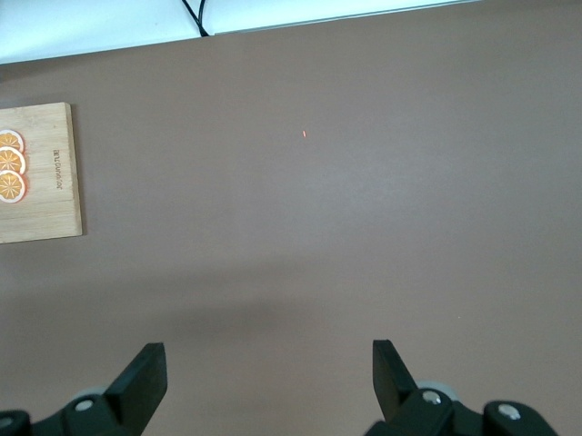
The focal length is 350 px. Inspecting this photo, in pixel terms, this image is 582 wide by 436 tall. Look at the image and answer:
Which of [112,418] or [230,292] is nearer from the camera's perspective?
[112,418]

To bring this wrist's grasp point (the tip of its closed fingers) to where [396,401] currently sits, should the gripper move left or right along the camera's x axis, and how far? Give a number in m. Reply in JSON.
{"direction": "right", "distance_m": 0.045}

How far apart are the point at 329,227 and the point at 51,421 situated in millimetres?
523

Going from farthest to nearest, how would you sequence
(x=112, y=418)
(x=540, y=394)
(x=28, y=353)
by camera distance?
(x=28, y=353) → (x=540, y=394) → (x=112, y=418)

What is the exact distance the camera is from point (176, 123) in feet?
2.036

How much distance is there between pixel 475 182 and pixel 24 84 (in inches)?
32.31

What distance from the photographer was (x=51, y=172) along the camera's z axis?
0.619m

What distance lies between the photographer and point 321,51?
1.994 ft

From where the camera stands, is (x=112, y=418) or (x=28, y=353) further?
(x=28, y=353)

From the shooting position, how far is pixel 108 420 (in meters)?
0.097

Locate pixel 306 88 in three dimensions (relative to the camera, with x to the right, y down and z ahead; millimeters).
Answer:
(22, -227, 609)

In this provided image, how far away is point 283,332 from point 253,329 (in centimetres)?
5.3

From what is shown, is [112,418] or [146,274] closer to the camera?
[112,418]

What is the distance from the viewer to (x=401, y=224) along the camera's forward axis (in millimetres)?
601

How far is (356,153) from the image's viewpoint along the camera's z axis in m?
0.605

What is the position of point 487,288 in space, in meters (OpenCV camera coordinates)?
(0.330, 0.117, 0.593)

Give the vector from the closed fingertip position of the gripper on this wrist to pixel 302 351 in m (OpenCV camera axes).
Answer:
(0.027, 0.169, 0.446)

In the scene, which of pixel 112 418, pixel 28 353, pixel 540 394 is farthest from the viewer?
pixel 28 353

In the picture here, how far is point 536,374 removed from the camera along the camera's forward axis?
1.933 ft

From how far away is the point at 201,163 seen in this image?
618mm

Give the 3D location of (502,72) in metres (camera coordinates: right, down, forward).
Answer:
(0.355, -0.251, 0.592)

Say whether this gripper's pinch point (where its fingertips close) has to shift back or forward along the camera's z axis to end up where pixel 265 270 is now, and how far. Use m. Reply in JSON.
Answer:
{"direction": "forward", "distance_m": 0.449}

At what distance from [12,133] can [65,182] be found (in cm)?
12.8

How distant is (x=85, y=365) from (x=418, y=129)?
722 mm

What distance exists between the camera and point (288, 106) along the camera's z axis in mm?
611

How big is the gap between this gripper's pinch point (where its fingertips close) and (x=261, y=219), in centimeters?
45.6

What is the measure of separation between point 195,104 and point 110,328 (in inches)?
16.90
